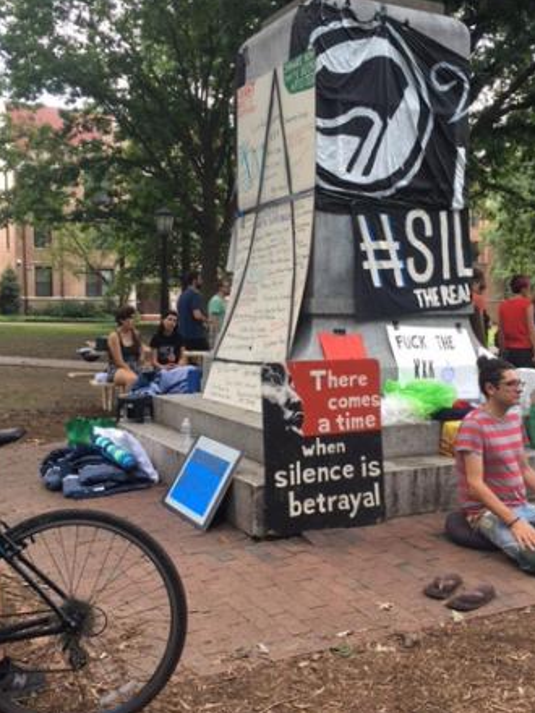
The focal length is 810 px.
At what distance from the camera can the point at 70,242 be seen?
48310mm

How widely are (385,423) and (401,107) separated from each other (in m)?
2.89

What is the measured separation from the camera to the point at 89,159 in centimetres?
2358

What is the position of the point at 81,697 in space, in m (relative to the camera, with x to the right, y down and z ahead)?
(-0.69, 1.27, 3.04)

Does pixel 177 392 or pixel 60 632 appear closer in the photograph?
pixel 60 632

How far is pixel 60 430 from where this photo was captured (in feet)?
31.5

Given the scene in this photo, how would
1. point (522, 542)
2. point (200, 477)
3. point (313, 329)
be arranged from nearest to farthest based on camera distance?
point (522, 542) < point (200, 477) < point (313, 329)

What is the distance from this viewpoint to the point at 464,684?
3155 millimetres

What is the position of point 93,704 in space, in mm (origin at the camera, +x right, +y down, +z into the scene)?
(-639, 1277, 2992)

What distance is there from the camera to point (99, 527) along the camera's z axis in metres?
2.87

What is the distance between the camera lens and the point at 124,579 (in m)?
3.05

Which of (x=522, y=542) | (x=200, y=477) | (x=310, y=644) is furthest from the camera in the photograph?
(x=200, y=477)

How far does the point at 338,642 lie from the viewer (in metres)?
3.58

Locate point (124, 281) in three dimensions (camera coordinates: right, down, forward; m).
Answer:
(-6.80, -3.58, 38.93)

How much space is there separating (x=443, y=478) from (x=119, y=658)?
307 cm

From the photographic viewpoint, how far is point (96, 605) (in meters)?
3.05

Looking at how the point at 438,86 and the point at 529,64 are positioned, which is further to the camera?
the point at 529,64

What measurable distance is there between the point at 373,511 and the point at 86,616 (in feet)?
8.84

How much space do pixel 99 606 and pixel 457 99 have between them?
5919mm

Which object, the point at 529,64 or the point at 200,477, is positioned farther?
the point at 529,64

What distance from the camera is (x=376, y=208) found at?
6853mm

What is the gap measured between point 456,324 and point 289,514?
9.53 feet

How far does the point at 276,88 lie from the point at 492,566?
4656mm
